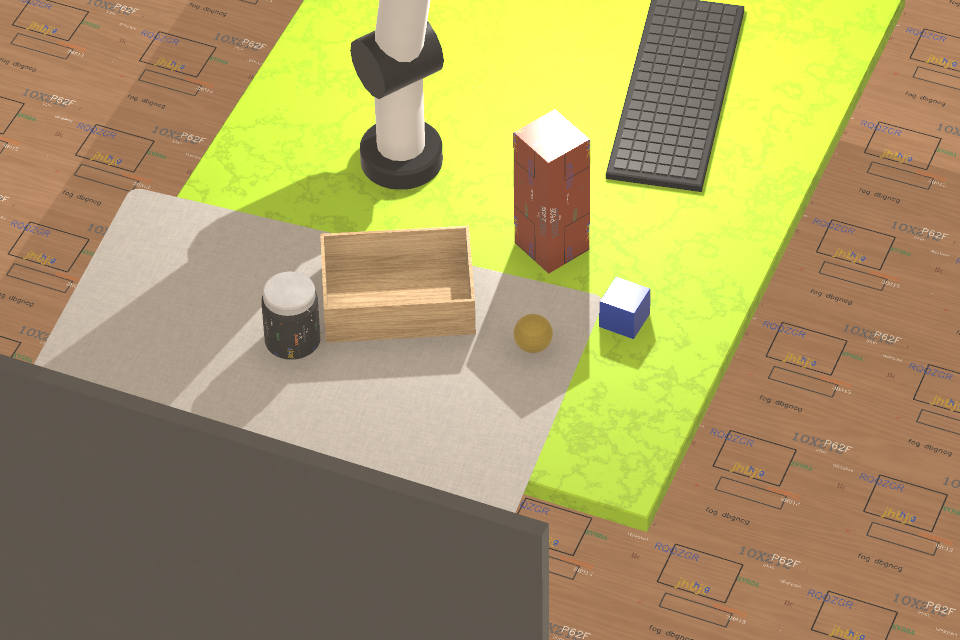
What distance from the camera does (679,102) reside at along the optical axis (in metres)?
5.082

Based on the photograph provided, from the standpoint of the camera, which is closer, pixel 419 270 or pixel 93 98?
pixel 419 270

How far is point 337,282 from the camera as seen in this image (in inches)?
192.37

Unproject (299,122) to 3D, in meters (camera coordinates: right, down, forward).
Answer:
(-0.245, -0.268, 5.092)

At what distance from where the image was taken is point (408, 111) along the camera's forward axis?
4.926m

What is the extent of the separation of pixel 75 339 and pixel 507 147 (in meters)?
0.654

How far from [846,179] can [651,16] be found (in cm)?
83.3

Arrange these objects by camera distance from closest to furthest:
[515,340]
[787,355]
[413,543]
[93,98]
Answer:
1. [413,543]
2. [515,340]
3. [787,355]
4. [93,98]

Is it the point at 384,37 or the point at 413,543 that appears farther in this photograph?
the point at 384,37

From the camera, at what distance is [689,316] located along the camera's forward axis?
4.840 meters

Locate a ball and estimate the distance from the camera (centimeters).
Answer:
(533, 333), 476.5 centimeters

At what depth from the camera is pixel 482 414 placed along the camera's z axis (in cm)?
473.3

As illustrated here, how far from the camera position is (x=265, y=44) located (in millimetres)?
6165

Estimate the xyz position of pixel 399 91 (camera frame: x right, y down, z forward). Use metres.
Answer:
(-0.105, -0.298, 4.895)

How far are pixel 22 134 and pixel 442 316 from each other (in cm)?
144.5

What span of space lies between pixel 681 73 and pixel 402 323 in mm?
598

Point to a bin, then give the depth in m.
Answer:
(398, 284), 4.882 m

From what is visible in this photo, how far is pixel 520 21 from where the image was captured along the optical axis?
5.219 m

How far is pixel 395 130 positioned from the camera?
4948 mm
